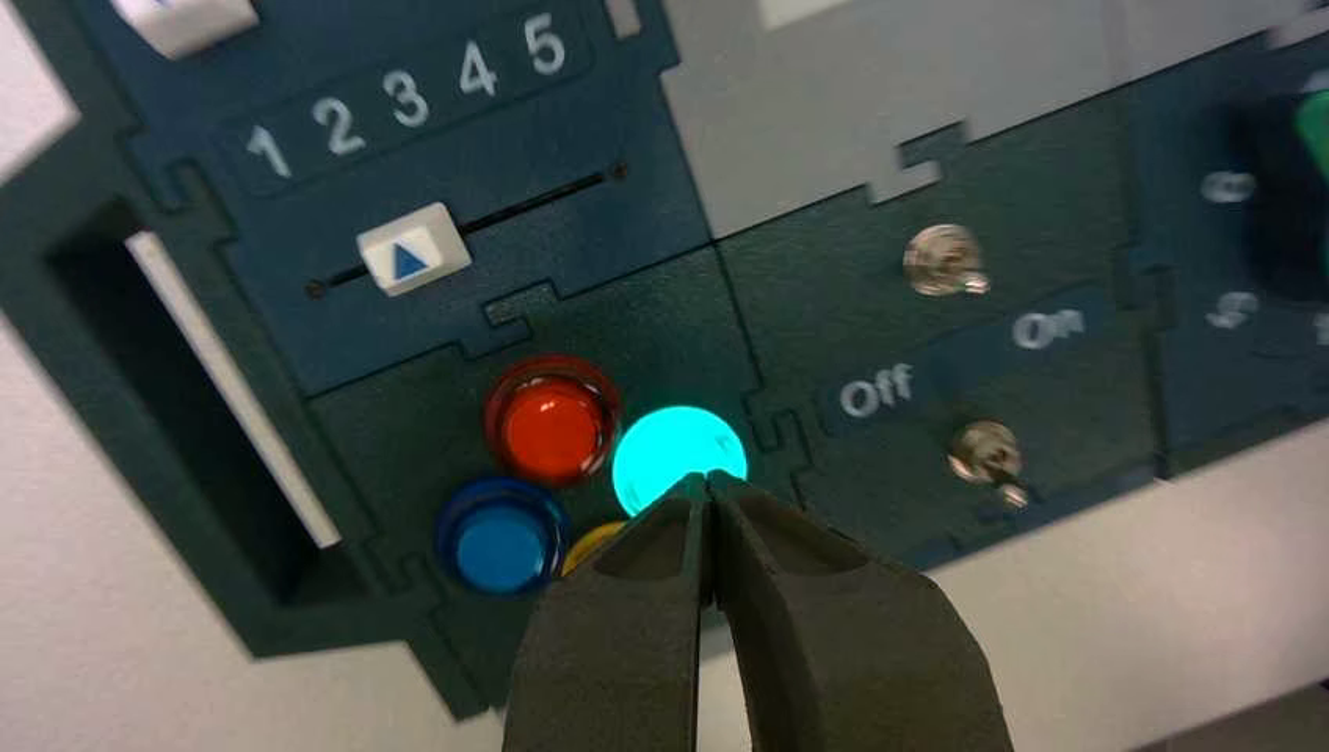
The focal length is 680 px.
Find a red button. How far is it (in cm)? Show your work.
Position in the image: (550, 411)
Opposite edges: (489, 398), (611, 438)
Size in the image = √((611 − 489)² + (438 − 398)²) = 128 px
True size ≈ 2.9 cm
Distance = focal length × true size / size in the image = 680 × 2.9 / 128 = 15.4 cm
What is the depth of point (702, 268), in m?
0.154
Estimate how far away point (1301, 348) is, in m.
0.180
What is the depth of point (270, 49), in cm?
13.0
